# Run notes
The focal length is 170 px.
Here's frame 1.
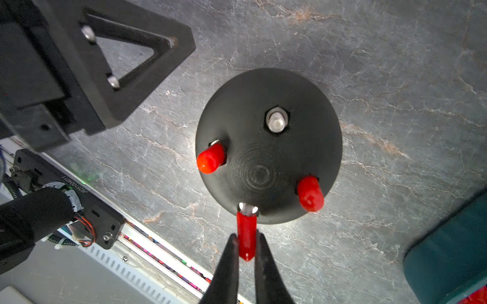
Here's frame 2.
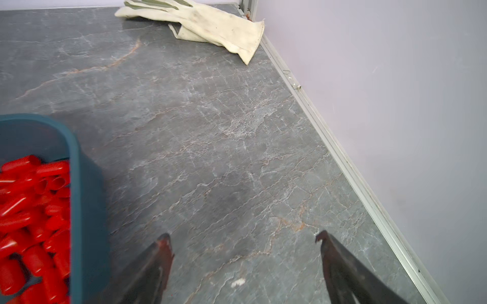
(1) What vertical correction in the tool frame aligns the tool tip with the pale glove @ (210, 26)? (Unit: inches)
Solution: Up: 5.3 inches.
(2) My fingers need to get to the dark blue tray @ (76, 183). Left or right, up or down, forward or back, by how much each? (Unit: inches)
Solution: Left: 4.8 inches, up: 0.5 inches and forward: 1.4 inches.
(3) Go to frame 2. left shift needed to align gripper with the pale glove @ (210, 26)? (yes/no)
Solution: Yes.
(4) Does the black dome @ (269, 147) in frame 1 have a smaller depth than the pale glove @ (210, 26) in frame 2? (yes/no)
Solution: Yes.
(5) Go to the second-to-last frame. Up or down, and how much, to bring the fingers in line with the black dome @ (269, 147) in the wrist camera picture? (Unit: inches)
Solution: Up: 1.8 inches.
